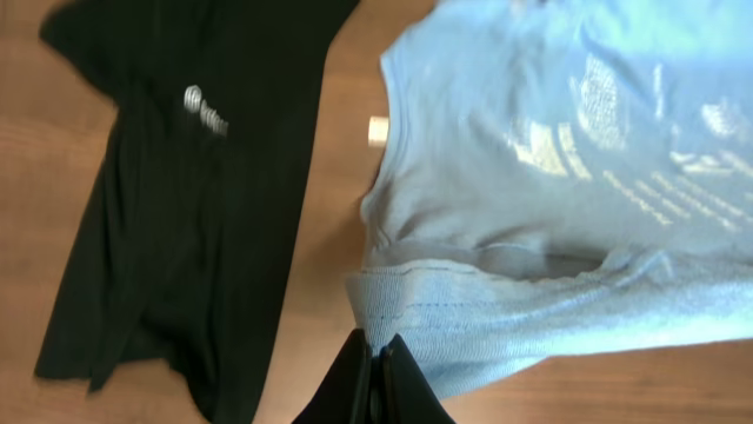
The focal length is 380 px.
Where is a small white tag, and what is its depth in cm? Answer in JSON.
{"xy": [378, 121], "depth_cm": 44.2}
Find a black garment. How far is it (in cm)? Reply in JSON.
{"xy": [171, 295], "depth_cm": 42.9}
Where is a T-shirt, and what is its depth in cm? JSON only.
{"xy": [558, 211], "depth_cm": 41.7}
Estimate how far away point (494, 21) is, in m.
0.433
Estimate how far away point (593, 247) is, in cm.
40.7
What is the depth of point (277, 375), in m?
0.441
